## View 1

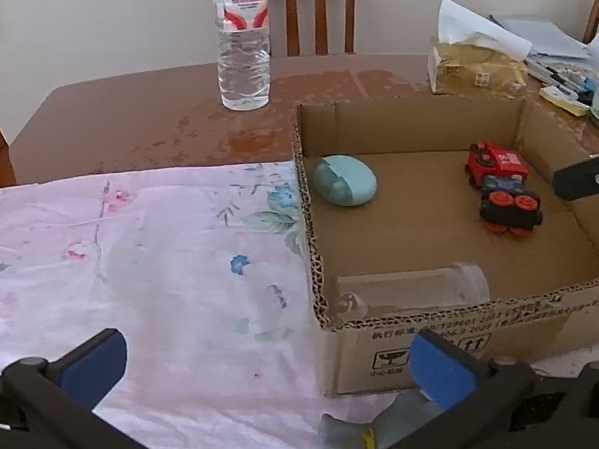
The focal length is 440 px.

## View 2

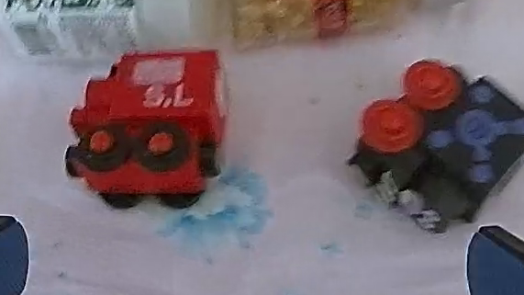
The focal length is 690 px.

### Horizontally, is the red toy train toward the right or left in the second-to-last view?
right

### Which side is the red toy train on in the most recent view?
left

